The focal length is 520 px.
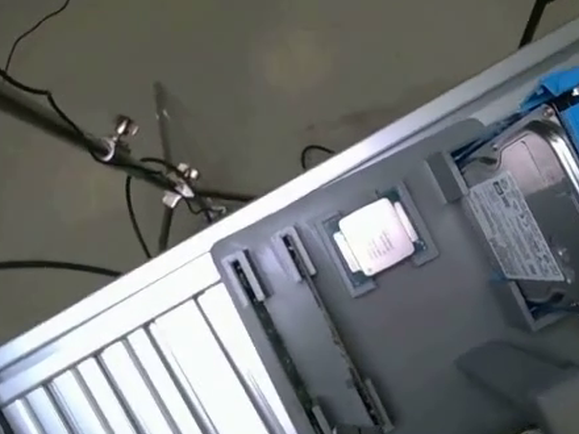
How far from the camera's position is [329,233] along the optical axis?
0.343 meters

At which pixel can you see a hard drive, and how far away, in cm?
(555, 236), 23.8 cm

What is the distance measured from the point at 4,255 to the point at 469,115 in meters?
1.177

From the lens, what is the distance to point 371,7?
48.93 inches

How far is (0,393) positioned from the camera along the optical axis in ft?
1.165

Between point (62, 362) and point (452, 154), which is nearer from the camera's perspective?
point (452, 154)

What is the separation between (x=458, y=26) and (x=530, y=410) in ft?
3.863

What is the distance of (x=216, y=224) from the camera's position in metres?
0.362

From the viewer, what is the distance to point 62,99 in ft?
4.093

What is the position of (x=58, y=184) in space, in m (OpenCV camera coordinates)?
(-0.538, -0.074, 1.242)

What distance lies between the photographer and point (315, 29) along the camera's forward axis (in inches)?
48.93

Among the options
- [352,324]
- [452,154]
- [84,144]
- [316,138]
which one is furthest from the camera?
[316,138]

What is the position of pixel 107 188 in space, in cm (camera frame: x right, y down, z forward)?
(-42.2, -6.5, 123.2)

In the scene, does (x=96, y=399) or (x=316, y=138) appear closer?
(x=96, y=399)

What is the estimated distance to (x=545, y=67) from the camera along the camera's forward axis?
1.206 ft

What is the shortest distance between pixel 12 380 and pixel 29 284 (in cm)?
94.9

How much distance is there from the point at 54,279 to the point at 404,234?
107.7 centimetres

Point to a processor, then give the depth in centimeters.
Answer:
(378, 241), 33.7 centimeters

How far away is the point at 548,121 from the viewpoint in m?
0.212

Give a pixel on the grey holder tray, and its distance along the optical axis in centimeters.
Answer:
(450, 322), 34.3 centimeters
